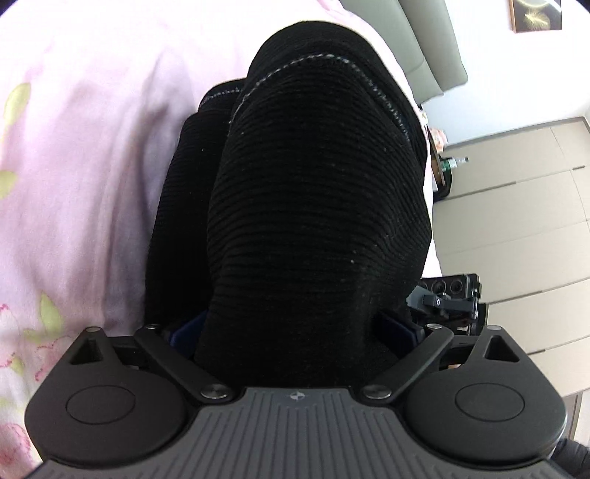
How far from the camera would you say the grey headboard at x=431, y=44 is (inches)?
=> 36.9 in
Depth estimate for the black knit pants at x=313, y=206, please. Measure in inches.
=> 3.1 in
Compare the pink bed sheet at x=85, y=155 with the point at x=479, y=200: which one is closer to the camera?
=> The pink bed sheet at x=85, y=155
